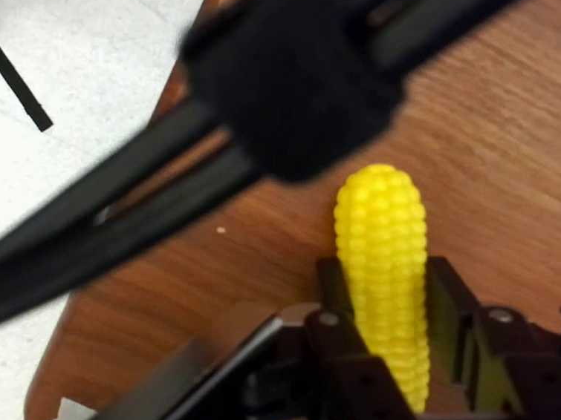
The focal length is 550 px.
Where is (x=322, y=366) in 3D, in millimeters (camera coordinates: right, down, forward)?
(8, 31, 106)

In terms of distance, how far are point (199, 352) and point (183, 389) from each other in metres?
0.014

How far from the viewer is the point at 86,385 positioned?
186 millimetres

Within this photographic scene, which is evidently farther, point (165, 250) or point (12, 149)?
point (12, 149)

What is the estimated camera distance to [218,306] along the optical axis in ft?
0.604

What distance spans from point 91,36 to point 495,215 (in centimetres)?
86.5

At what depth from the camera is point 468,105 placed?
179 millimetres

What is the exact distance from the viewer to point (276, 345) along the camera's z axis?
4.59 inches

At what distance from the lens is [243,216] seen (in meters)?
0.182

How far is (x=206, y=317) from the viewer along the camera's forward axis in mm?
184

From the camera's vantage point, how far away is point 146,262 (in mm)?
183

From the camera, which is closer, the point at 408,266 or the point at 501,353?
the point at 501,353

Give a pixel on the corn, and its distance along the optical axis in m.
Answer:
[382, 255], 0.161 m

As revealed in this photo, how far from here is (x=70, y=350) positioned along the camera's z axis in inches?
7.27

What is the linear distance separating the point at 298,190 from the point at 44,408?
0.115 metres

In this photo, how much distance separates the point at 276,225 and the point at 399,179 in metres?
0.043

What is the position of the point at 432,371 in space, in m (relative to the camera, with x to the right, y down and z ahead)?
(0.041, 0.044, 0.144)

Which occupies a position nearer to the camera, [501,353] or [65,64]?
[501,353]
